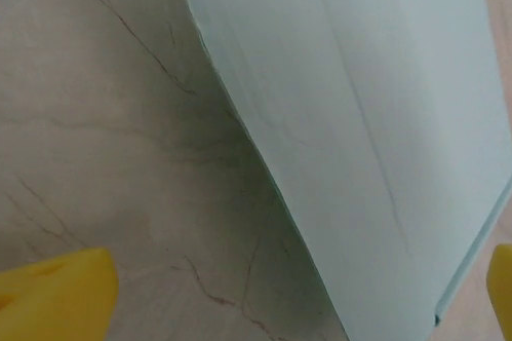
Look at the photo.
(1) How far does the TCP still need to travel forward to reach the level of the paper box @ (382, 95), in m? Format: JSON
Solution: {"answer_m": 0.051}
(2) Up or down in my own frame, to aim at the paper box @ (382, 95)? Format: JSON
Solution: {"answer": "up"}
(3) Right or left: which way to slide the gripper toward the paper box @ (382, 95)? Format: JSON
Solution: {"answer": "right"}
